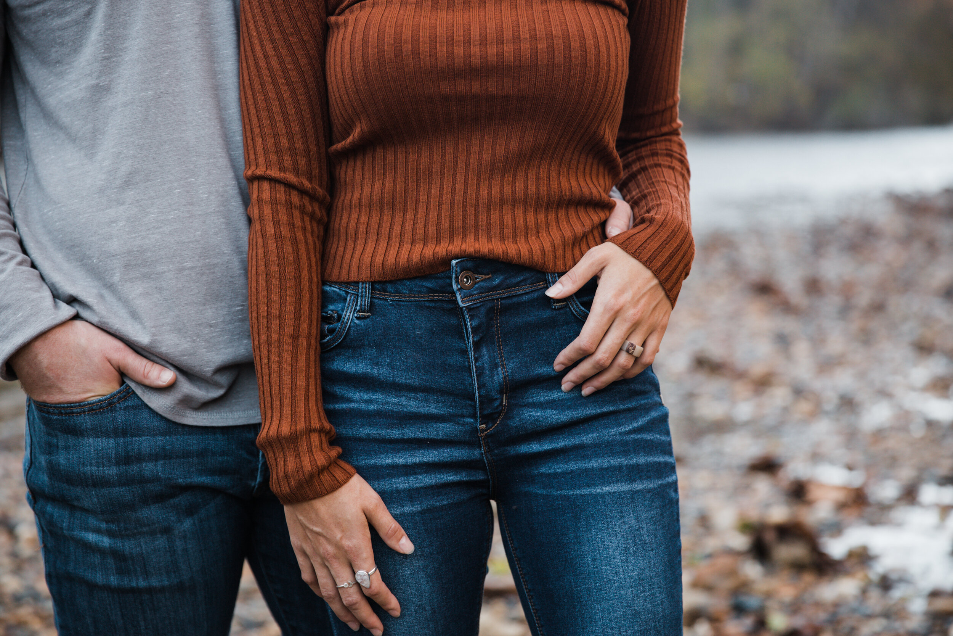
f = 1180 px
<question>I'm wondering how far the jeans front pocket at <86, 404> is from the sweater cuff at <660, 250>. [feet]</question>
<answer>2.1</answer>
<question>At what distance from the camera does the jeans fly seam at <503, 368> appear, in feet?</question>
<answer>4.0</answer>
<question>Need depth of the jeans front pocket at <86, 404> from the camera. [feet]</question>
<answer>4.1</answer>
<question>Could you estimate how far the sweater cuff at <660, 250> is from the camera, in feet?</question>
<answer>4.2</answer>
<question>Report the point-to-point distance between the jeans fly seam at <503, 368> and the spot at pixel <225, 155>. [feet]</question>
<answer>1.2</answer>
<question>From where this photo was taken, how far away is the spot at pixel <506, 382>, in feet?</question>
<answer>4.0</answer>
